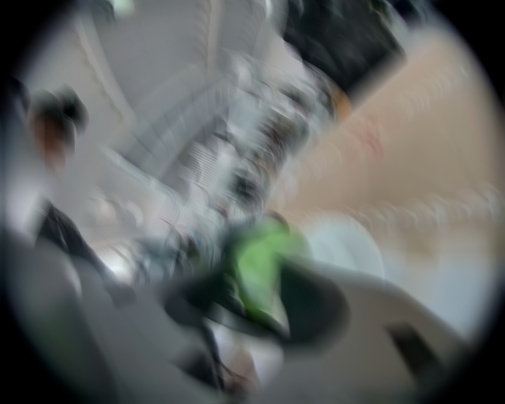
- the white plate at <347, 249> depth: 105mm.
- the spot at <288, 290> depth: 81mm.
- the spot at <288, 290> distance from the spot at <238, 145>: 871mm.
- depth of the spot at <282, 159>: 1321mm.
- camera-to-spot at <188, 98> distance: 927mm.
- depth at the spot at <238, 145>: 808mm.
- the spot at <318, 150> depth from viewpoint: 290mm.
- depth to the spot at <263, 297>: 76mm.
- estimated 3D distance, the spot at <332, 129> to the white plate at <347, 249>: 304mm.
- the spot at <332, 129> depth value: 255mm.
